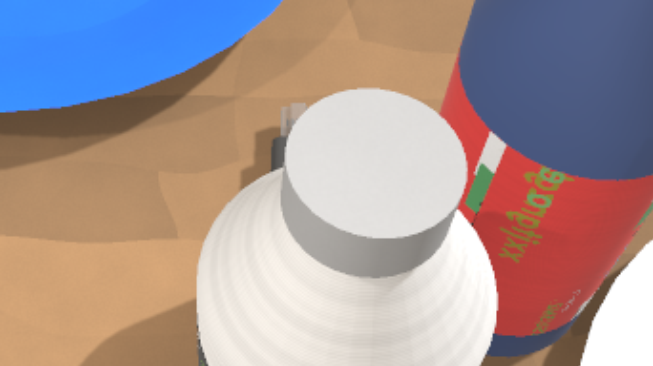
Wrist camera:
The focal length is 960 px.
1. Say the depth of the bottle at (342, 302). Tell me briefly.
Around 16.7cm.
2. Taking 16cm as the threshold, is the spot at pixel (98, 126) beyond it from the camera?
Yep.
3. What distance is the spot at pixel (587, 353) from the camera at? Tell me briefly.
About 28.3cm from the camera.
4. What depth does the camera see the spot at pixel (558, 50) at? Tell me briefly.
Approximately 19.9cm.
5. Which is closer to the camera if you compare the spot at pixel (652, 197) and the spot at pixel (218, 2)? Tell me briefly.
Closer: the spot at pixel (652, 197)
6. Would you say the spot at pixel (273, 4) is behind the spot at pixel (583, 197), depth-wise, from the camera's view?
Yep.
